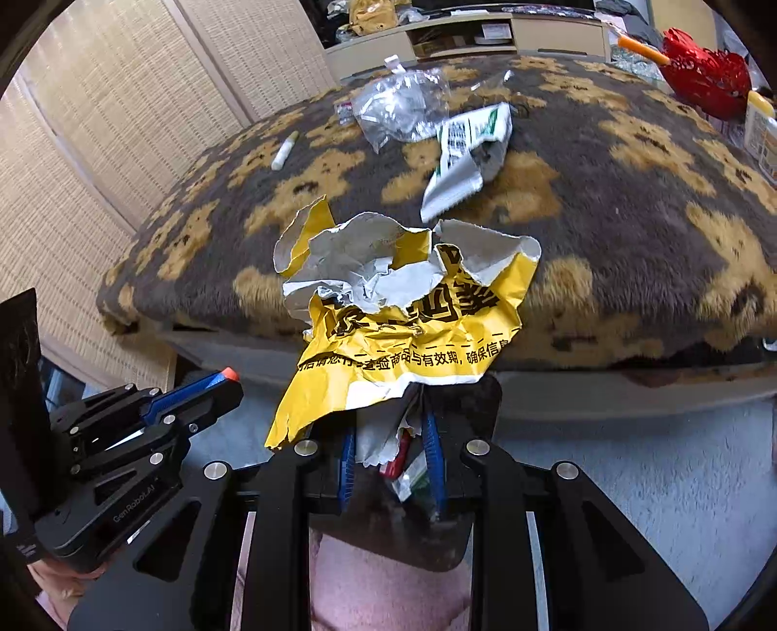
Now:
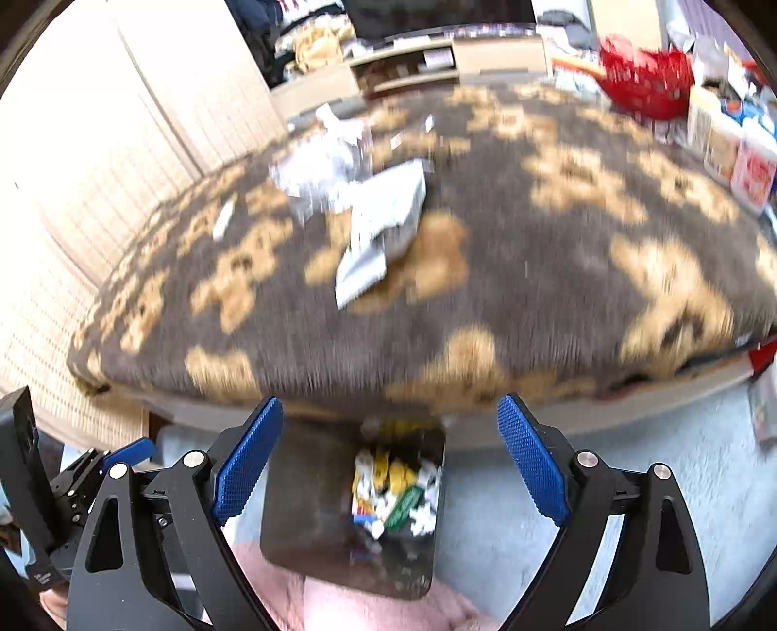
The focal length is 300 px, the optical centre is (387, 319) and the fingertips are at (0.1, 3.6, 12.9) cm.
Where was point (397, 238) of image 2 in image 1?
[489, 164]
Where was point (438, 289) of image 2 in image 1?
[532, 216]
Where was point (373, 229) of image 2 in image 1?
[470, 143]
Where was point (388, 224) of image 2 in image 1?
[489, 137]
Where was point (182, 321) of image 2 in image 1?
[232, 243]
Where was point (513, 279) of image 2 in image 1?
[604, 220]
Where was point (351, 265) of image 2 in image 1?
[441, 179]
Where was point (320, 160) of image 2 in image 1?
[400, 93]
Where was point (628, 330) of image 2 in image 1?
[706, 288]
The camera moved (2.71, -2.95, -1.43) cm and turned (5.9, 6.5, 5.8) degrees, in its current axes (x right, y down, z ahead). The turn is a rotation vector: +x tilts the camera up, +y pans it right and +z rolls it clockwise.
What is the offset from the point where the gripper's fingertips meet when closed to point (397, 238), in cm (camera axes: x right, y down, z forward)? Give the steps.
Same point in image 1: (489, 164)
Lens distortion: too large to triangulate
Estimated depth ≈ 17.9 cm
Right of the camera = (x − centre x) × depth / focal length = (397 − 387) × 17.9 / 300 = 0.6 cm
Down from the camera = (y − centre y) × depth / focal length = (238 − 319) × 17.9 / 300 = -4.8 cm
Offset = (right, down, depth) − fingertips = (0.6, -4.8, 17.9) − (0.1, 3.6, 12.9) = (0.5, -8.4, 5.0) cm
Would the fingertips close on that exact spot? no
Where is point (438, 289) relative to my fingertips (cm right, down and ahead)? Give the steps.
Same point in image 1: (532, 216)
Lens distortion: too large to triangulate
Estimated depth ≈ 16.8 cm
Right of the camera = (x − centre x) × depth / focal length = (438 − 387) × 16.8 / 300 = 2.9 cm
Down from the camera = (y − centre y) × depth / focal length = (289 − 319) × 16.8 / 300 = -1.7 cm
Offset = (right, down, depth) − fingertips = (2.9, -1.7, 16.8) − (0.1, 3.6, 12.9) = (2.8, -5.3, 3.9) cm
Would the fingertips close on that exact spot? no
